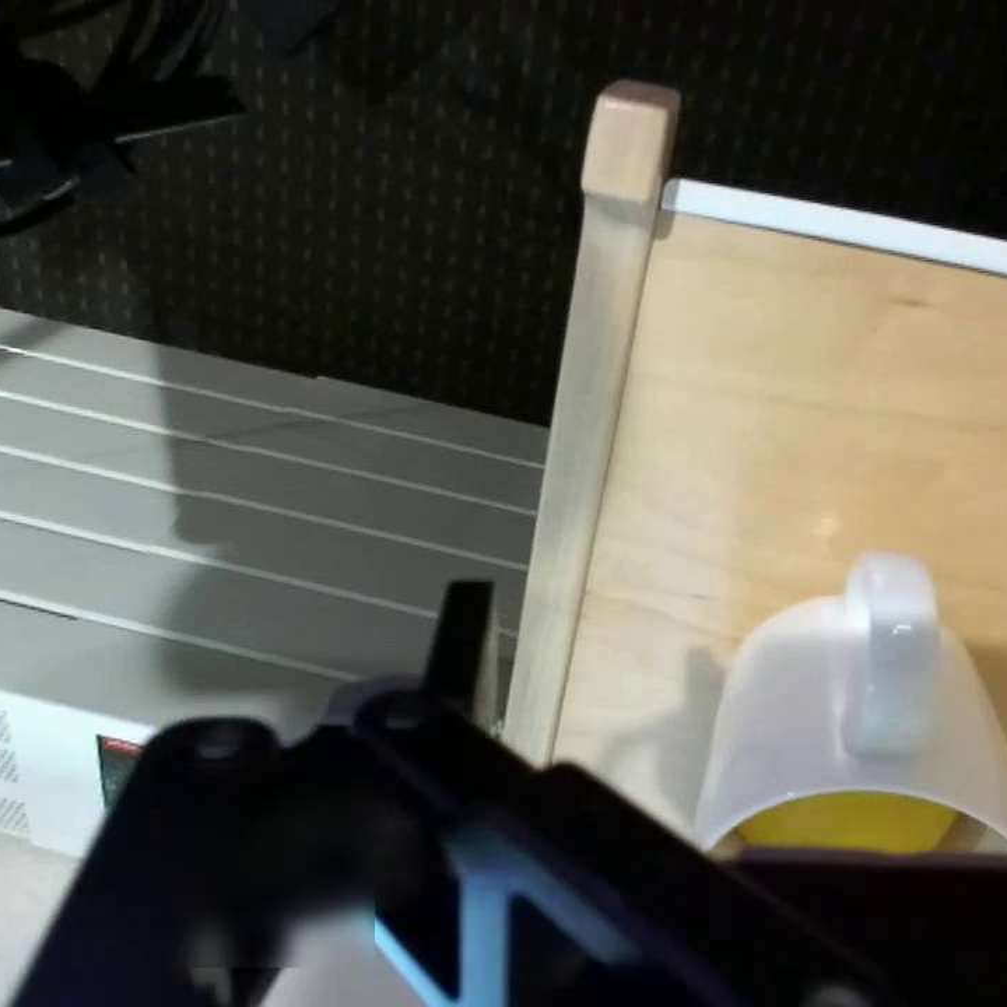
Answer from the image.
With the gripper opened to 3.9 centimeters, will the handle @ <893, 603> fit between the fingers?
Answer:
Yes
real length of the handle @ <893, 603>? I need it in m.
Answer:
That's around 0.054 meters.
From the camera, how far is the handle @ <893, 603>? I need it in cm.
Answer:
Maybe 26.7 centimeters.
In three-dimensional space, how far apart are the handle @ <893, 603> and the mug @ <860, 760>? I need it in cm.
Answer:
Estimated: 4.1 centimeters.
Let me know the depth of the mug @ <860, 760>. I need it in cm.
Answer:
Around 26.0 centimeters.
